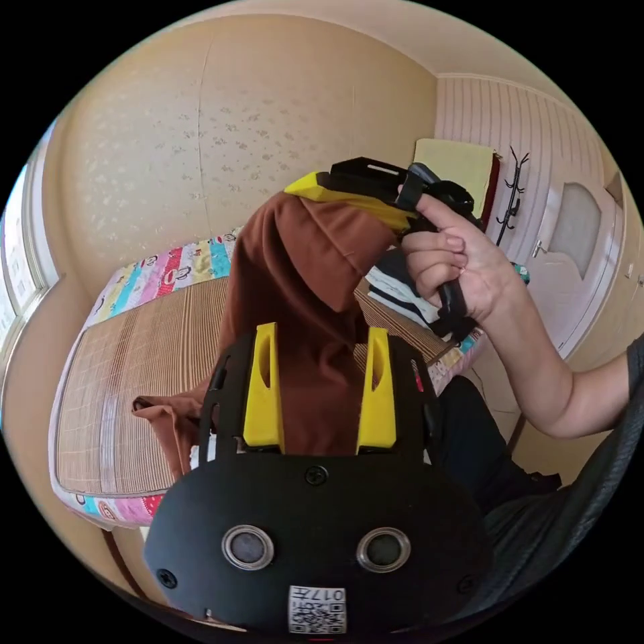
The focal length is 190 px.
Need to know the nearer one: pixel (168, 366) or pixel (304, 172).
pixel (168, 366)
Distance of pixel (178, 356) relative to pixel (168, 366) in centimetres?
about 4.5 cm
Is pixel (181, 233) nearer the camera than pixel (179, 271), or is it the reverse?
pixel (179, 271)
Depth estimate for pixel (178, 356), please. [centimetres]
about 48.8 cm
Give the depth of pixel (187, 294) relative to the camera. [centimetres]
about 72.3 cm
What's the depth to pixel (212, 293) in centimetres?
about 72.9 cm
